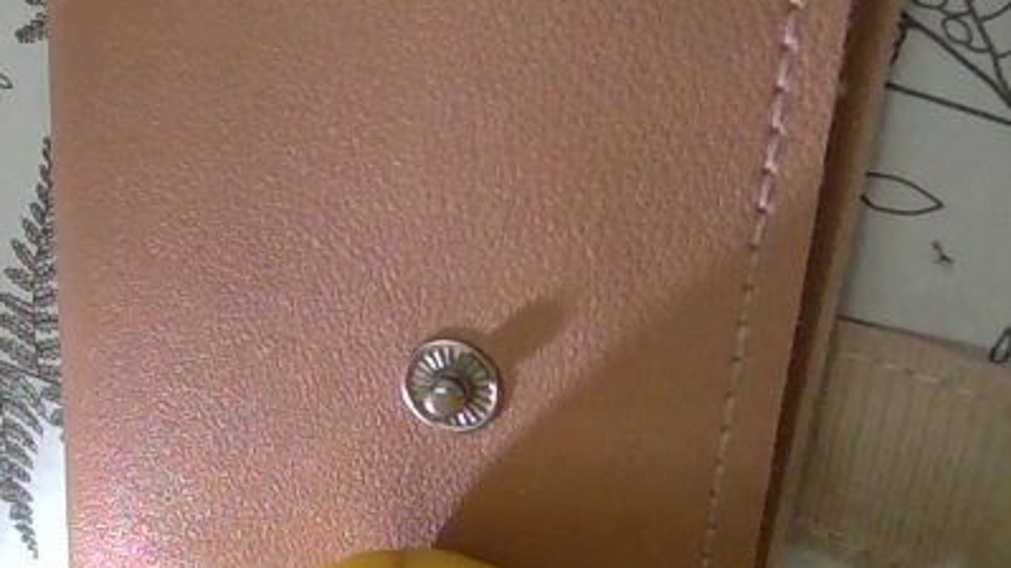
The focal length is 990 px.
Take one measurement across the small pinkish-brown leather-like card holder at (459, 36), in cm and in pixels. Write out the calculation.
True span ≈ 7.3 cm
Opposite edges: (59, 205), (857, 186)
Apparent span = sqrt((857 - 59)^2 + (205 - 186)^2) = 798 px
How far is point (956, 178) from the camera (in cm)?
7.6
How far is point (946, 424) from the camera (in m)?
0.078
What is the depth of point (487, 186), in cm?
8.0
